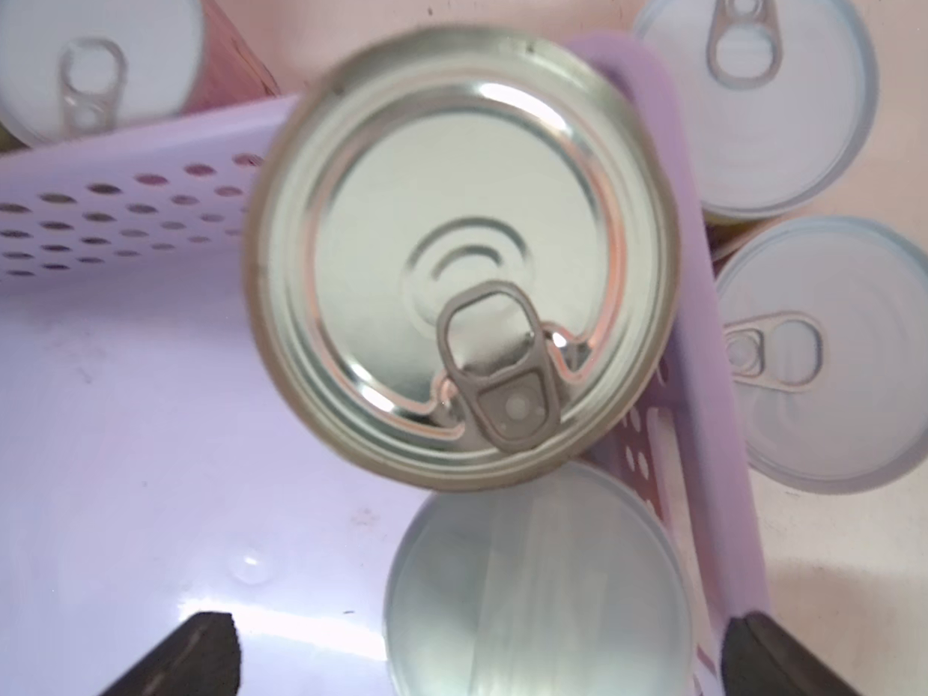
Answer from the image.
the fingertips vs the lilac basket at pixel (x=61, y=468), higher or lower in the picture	lower
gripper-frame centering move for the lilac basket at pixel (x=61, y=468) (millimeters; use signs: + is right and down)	[-185, 49]
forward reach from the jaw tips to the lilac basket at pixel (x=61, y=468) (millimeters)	109
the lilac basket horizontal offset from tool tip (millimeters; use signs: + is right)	-185
